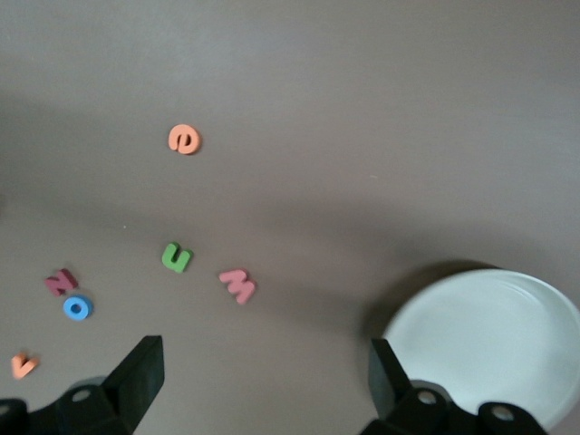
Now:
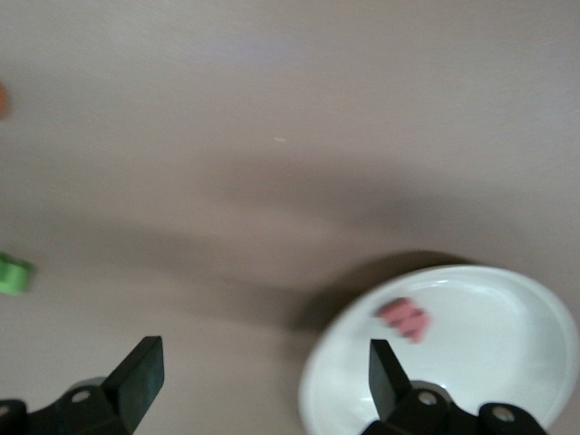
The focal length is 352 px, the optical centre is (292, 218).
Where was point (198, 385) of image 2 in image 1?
[287, 359]
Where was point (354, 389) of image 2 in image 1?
hidden
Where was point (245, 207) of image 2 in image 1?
[338, 225]
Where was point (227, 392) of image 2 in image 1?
[308, 367]
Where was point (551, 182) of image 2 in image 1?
[561, 218]
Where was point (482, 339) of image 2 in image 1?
[510, 337]
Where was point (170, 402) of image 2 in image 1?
[265, 372]
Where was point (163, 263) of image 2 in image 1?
[277, 261]
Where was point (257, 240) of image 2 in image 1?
[345, 249]
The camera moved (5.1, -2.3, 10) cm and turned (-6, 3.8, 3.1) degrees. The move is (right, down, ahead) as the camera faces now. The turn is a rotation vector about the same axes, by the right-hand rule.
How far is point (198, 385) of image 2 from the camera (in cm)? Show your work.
In image 1: (287, 359)
Lens distortion: small
With the camera's turn undone = (287, 359) rotated by (6, -3.8, -3.1) degrees = (271, 319)
Disparity in x = 271 - 198 = 73 px
Pixels from centre = 271 - 292 = -21 px
Depth = (focal length * move right - pixels from centre * move ahead) / disparity = (352 * 5.1 - (-21) * 10) / 73 = (1795.2 - (-210)) / 73 = 2005.2 / 73 = 27.5 cm
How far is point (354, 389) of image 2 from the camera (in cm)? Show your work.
In image 1: hidden, so can't triangulate
Depth: about 27.2 cm
